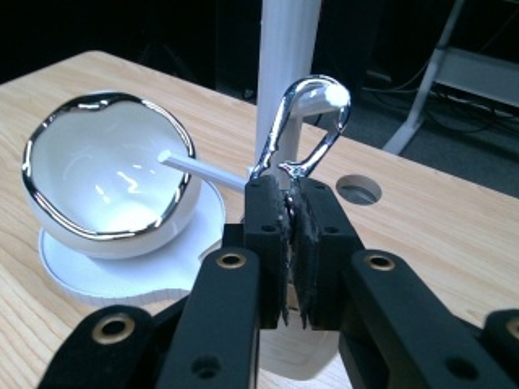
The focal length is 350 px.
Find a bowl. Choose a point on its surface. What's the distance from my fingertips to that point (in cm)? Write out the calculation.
Where the fingertips would meet: at (283, 214), depth ≈ 11.2 cm
Bowl: at (111, 201), depth ≈ 31.9 cm
Forward = object depth − fingertip depth = 31.9 − 11.2 = 20.7 cm
Right of the fingertips ≈ -14.0 cm
Down from the fingertips ≈ 0.0 cm
Straight-line distance = √(forward² + right² + down²) = √(20.7² + (-14.0)² + 0.0²) = 25.0 cm
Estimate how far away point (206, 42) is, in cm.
165.7
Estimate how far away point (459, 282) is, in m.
0.305
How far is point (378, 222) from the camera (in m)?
0.353
